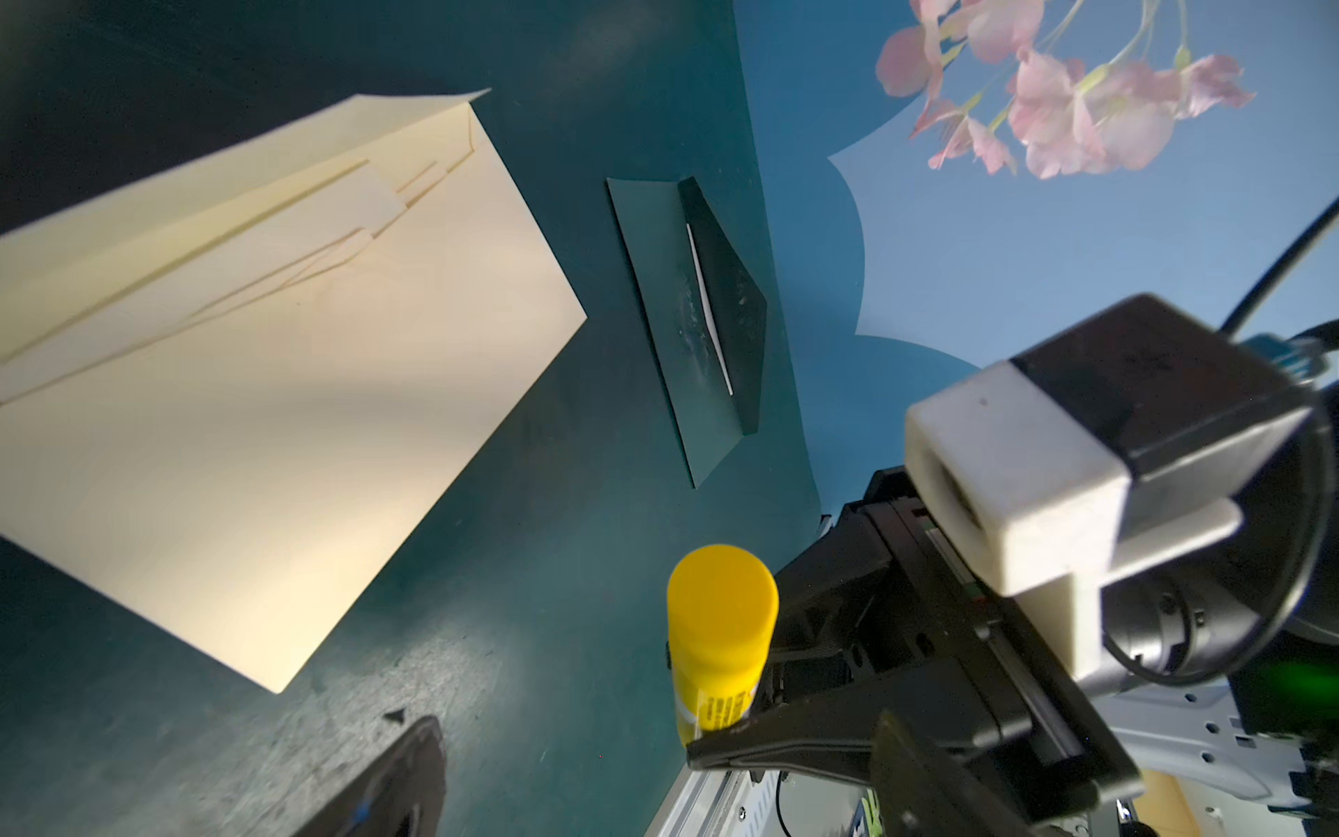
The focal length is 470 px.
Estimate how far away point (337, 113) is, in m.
0.175
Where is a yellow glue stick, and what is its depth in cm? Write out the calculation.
Pixel: (722, 585)
Edge pixels: (670, 646), (769, 643)
Apparent span = √((769 - 670)² + (646 - 643)²) = 99 px
Physical span ≈ 2.2 cm
Depth = focal length · physical span / apparent span = 470 · 2.2 / 99 = 10.4 cm
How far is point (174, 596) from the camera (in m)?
0.128
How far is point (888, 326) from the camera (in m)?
0.586
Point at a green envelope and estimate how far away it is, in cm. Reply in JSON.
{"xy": [671, 231], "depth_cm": 37.9}
